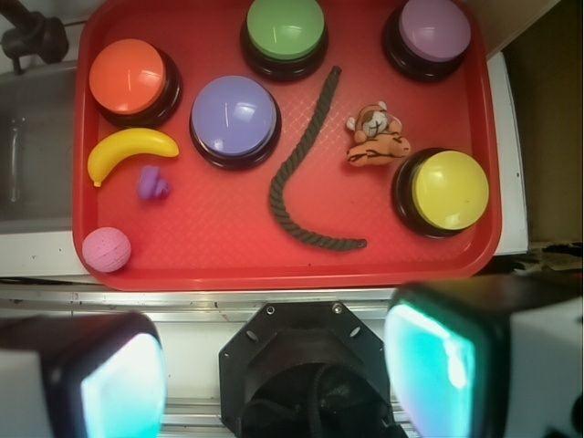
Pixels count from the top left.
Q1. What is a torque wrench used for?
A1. A torque wrench is used to tighten a bolt or nut to a specific torque.

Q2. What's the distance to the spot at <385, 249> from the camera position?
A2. I'd say 0.294 metres.

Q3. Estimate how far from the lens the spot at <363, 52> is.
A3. 0.301 metres, roughly.

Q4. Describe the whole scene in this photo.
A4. A red tray holds five domed buttons in different colours, along with a toy banana, a small purple toy, a pink ball, a dark twisted rope and a tiger-like figure. Part of a grey sink with a dark tap shows at the left, and a dark gripper with glowing teal patches fills the bottom of the view.

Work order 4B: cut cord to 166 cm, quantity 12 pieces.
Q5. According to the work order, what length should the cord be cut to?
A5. The cord should be cut to 166 cm.

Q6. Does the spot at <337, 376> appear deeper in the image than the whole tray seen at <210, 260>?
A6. No

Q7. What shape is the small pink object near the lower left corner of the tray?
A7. Round, like a ball

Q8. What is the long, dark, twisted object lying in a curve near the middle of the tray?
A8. It is a piece of rope.

